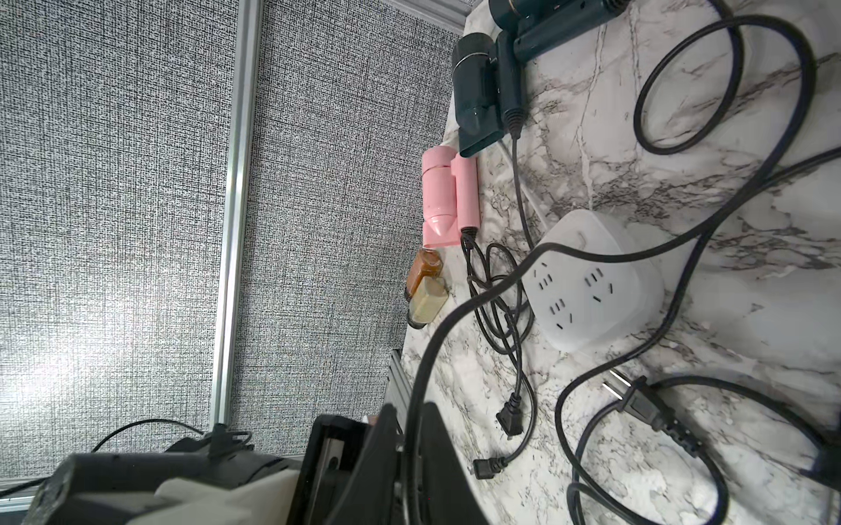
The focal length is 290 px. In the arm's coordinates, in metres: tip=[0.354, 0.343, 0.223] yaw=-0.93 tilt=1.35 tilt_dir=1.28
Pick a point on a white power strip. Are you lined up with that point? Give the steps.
White power strip: at (594, 301)
Spot straight below the gripper: (770, 417)
Gap right in the image ≈ -0.060 m
Gap up in the image ≈ 0.075 m
Image right, in the arm's axes = (cos(yaw), sin(yaw)) = (cos(-0.93), sin(-0.93)) = (0.598, -0.802)
Image up, in the arm's axes = (-sin(yaw), cos(yaw)) = (0.802, 0.598)
Move = gap right * image right + gap up * image up = -0.060 * (0.598, -0.802) + 0.075 * (0.802, 0.598) = (0.024, 0.093) m
Target = tip + move = (0.354, 0.343) + (0.024, 0.093) = (0.378, 0.436) m
Distance to move = sqrt(0.024^2 + 0.093^2) = 0.096 m
Lined up (within 0.02 m)? 0.096 >= 0.02, so no
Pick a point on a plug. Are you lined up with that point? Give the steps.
Plug: at (509, 416)
Spot straight below the gripper: (770, 417)
Gap right in the image ≈ -0.204 m
Gap up in the image ≈ -0.006 m
Image right, in the arm's axes = (cos(yaw), sin(yaw)) = (cos(-0.93), sin(-0.93)) = (0.598, -0.802)
Image up, in the arm's axes = (-sin(yaw), cos(yaw)) = (0.802, 0.598)
Move = gap right * image right + gap up * image up = -0.204 * (0.598, -0.802) + (-0.006) * (0.802, 0.598) = (-0.127, 0.160) m
Target = tip + move = (0.354, 0.343) + (-0.127, 0.160) = (0.227, 0.503) m
Distance to move = sqrt((-0.127)^2 + 0.160^2) = 0.204 m
Lined up (within 0.02 m)? 0.204 >= 0.02, so no
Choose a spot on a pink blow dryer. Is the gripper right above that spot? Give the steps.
Pink blow dryer: at (451, 183)
Spot straight below the gripper: (770, 417)
Gap right in the image ≈ -0.239 m
Gap up in the image ≈ 0.310 m
Image right, in the arm's axes = (cos(yaw), sin(yaw)) = (cos(-0.93), sin(-0.93)) = (0.598, -0.802)
Image up, in the arm's axes = (-sin(yaw), cos(yaw)) = (0.802, 0.598)
Move = gap right * image right + gap up * image up = -0.239 * (0.598, -0.802) + 0.310 * (0.802, 0.598) = (0.106, 0.377) m
Target = tip + move = (0.354, 0.343) + (0.106, 0.377) = (0.460, 0.720) m
Distance to move = sqrt(0.106^2 + 0.377^2) = 0.392 m
Lined up (within 0.02 m)? 0.392 >= 0.02, so no
